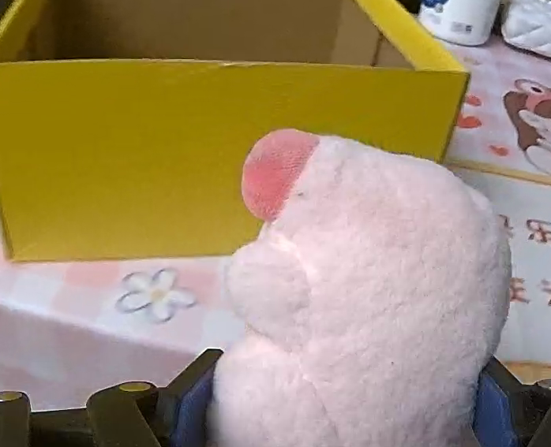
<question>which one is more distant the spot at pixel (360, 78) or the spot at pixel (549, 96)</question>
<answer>spot at pixel (549, 96)</answer>
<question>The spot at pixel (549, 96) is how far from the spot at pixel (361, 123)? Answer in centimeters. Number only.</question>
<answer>39.6</answer>
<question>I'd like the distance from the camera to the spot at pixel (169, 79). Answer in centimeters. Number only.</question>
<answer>25.0</answer>
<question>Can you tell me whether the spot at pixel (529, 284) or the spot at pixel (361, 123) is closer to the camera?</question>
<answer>spot at pixel (361, 123)</answer>
